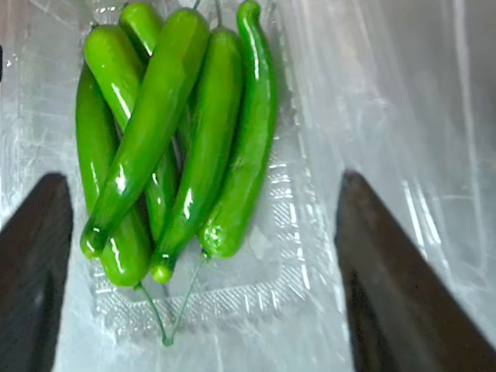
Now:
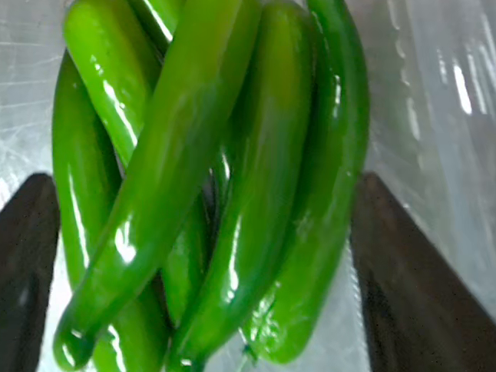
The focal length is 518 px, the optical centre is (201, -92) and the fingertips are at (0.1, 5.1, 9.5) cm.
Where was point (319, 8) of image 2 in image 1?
[245, 30]
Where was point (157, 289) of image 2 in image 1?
[143, 211]
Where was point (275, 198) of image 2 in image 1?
[218, 148]
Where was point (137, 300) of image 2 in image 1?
[131, 218]
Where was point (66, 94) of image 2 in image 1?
[84, 92]
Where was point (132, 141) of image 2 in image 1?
[127, 115]
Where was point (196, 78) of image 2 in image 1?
[170, 72]
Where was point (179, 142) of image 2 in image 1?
[156, 113]
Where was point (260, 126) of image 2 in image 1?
[208, 103]
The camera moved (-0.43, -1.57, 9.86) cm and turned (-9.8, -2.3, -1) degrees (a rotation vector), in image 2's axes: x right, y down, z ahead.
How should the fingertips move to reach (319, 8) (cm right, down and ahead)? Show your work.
In image 1: (245, 30)
Lens distortion: small
Without the rotation = (245, 30) rotated by (9.8, 2.3, 1) degrees = (263, -60)
Parallax in y = -60 - 8 = -68 px
Pixels from centre = -60 - (-92) = 32 px
Depth = (focal length × move down - pixels from centre × move ahead) / parallax = (518 × (-1.57) - 32 × 9.86) / (-68) = (-813.26 - 315.52) / (-68) = -1128.78 / (-68) = 16.6 cm
Right of the camera ≈ 3.8 cm
Down from the camera ≈ 3.0 cm
From the fingertips = (right, down, depth) - fingertips = (3.8, 3.0, 16.6) - (0.1, 5.1, 9.5) = (3.7, -2.1, 7.1) cm
Is that point where the fingertips would close? no
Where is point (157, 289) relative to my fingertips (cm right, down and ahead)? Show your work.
In image 1: (143, 211)
Lens distortion: small
Without the rotation = (143, 211) rotated by (9.8, 2.3, 1) degrees = (164, 100)
Parallax in y = 100 - 289 = -189 px
Pixels from centre = 100 - (-92) = 192 px
Depth = (focal length × move down - pixels from centre × move ahead) / parallax = (518 × (-1.57) - 192 × 9.86) / (-189) = (-813.26 - 1893.12) / (-189) = -2706.38 / (-189) = 14.3 cm
Right of the camera ≈ -1.2 cm
Down from the camera ≈ 9.8 cm
From the fingertips = (right, down, depth) - fingertips = (-1.2, 9.8, 14.3) - (0.1, 5.1, 9.5) = (-1.3, 4.7, 4.8) cm
Is that point where the fingertips would close? no
